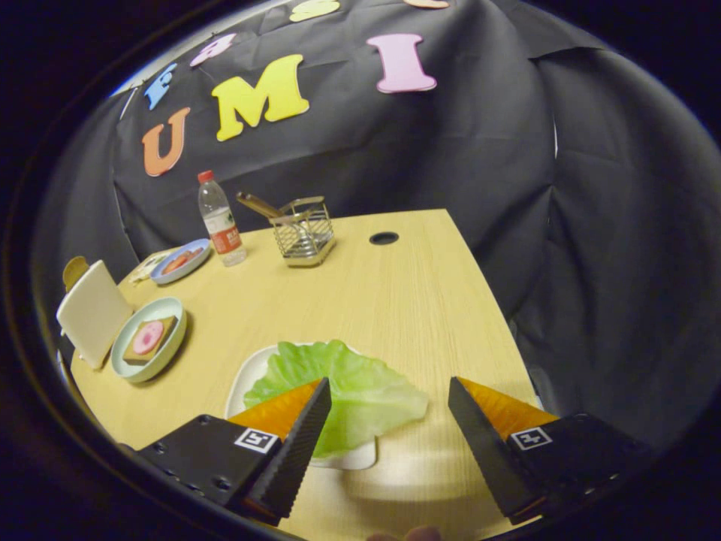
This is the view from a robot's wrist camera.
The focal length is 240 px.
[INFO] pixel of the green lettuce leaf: (347, 383)
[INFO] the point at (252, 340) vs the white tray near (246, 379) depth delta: 7 cm
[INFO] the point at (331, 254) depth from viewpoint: 45 cm
